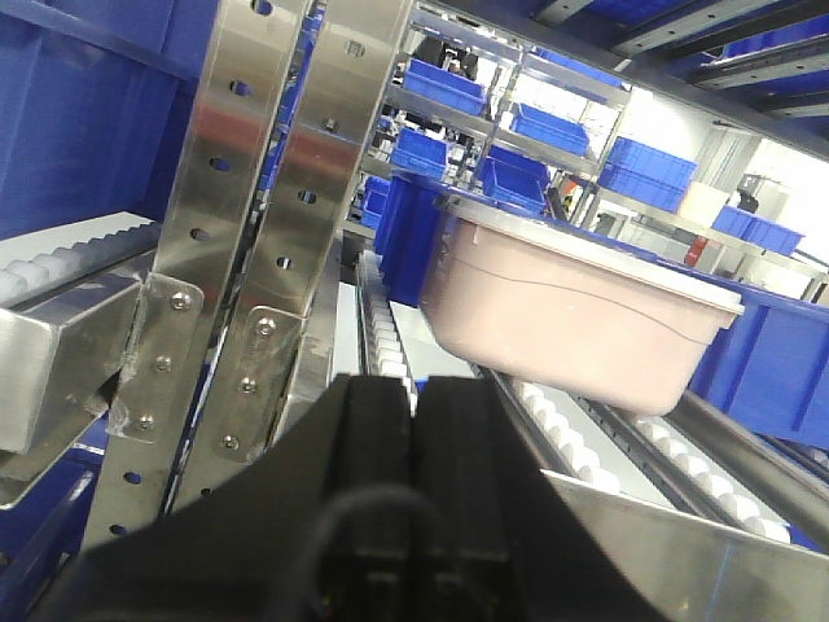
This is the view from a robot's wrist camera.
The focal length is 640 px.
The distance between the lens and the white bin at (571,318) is 0.613 m.
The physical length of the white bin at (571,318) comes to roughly 0.303 m.
